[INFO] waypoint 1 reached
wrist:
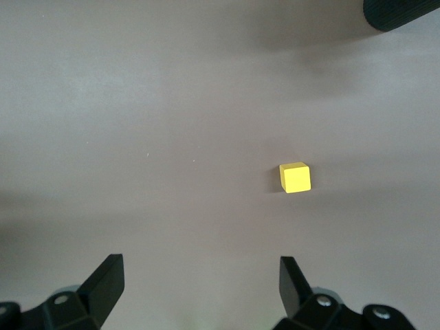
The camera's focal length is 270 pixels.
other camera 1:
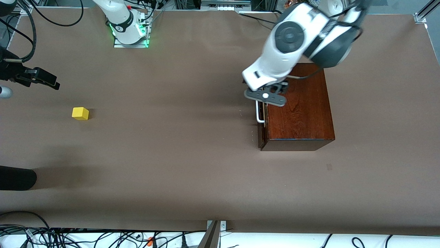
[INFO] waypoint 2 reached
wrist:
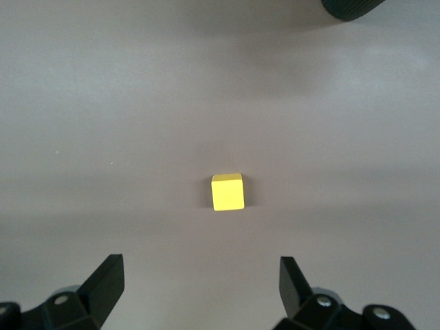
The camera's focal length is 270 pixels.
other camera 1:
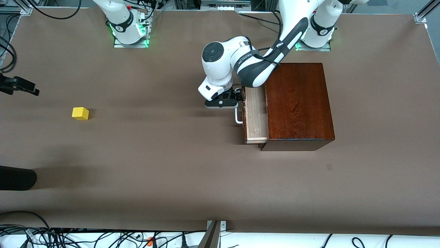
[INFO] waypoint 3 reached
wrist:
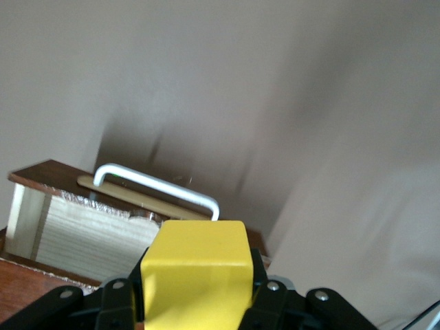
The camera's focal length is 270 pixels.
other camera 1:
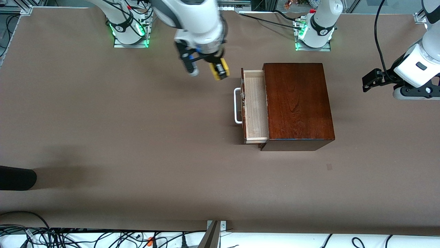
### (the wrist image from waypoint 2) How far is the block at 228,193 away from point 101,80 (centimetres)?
Taking depth into account, the block at 228,193 and point 101,80 are 28.3 centimeters apart.

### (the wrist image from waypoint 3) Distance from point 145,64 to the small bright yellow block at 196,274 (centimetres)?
Measured point to point, the small bright yellow block at 196,274 and point 145,64 are 41.0 centimeters apart.

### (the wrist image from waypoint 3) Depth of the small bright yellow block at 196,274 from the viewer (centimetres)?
The estimated depth of the small bright yellow block at 196,274 from the camera is 11.8 centimeters.

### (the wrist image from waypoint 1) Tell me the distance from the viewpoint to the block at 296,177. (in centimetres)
The distance between the camera and the block at 296,177 comes out to 52.4 centimeters.

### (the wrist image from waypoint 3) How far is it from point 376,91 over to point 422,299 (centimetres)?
The distance separating point 376,91 and point 422,299 is roughly 47.2 centimeters.

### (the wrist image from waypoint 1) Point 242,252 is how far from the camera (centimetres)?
Looking through the camera, point 242,252 is about 60.9 centimeters away.

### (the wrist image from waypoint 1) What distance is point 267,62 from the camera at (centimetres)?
The z-distance from the camera to point 267,62 is 52.4 centimeters.

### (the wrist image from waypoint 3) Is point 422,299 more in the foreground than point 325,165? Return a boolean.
false

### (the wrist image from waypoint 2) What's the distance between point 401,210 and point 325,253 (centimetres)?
Point 401,210 and point 325,253 sit about 15.5 centimeters from each other.

